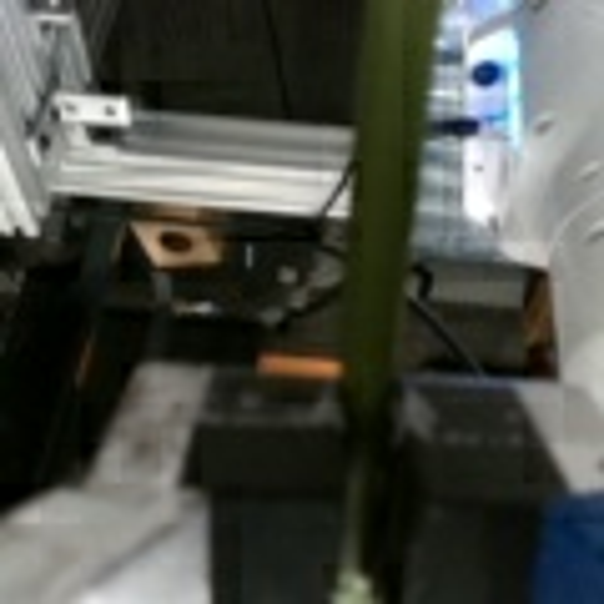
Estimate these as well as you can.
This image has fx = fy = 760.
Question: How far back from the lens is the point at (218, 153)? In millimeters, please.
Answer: 586 mm

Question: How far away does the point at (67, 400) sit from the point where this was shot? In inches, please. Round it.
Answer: 42 in

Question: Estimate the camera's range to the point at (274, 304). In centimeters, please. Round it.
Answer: 197 cm

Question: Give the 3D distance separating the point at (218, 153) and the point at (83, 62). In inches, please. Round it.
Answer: 4 in

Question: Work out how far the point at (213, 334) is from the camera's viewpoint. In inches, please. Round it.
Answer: 89 in

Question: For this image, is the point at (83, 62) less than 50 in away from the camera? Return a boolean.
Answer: True

